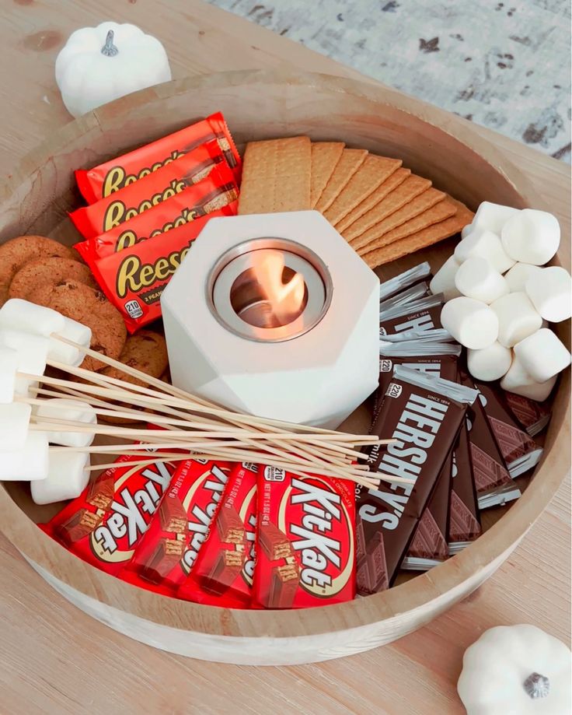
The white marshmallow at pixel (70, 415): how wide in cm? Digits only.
3.0
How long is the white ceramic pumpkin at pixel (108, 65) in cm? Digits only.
8.5
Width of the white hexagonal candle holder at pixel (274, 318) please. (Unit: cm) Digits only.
14.3
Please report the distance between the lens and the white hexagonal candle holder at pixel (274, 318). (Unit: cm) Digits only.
82.2
